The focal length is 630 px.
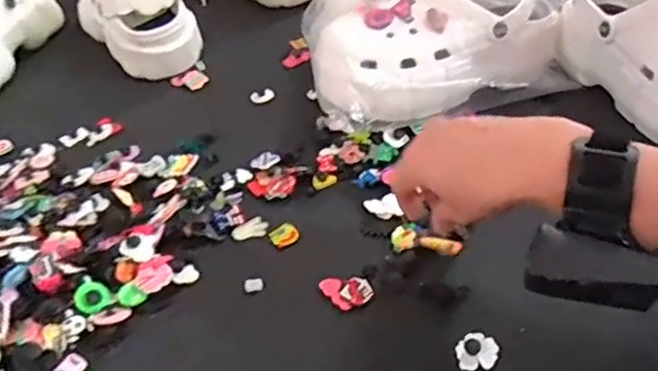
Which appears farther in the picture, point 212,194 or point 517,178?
point 212,194

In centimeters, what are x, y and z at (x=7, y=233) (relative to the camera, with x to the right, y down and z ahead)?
(-27.5, 4.0, 58.5)

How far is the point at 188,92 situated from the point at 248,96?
7.4cm

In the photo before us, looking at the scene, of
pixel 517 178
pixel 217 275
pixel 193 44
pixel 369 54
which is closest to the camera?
pixel 517 178

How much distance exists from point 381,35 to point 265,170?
16.8 centimetres

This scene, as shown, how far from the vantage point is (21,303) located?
0.53 m

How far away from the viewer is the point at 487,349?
42.9 cm

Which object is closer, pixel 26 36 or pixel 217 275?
pixel 217 275

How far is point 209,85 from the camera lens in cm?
73.7

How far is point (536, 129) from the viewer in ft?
1.17

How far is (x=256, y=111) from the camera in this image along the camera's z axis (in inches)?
26.94

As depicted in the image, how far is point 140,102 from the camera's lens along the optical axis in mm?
732

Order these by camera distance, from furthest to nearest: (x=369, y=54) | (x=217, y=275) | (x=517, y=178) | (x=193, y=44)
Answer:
(x=193, y=44) > (x=369, y=54) > (x=217, y=275) > (x=517, y=178)

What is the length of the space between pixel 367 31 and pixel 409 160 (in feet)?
0.73

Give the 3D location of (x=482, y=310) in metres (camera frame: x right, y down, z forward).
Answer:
(0.116, 0.094, 0.473)

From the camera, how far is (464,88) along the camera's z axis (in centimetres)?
59.1

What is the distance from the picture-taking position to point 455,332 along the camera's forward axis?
0.47 metres

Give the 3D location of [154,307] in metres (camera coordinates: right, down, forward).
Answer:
(-0.133, 0.093, 0.513)

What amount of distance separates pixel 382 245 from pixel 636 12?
0.31 metres

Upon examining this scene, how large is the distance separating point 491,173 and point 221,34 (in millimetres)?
522

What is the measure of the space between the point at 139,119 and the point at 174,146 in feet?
0.23

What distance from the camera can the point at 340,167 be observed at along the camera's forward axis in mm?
588

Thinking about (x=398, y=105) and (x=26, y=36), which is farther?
(x=26, y=36)
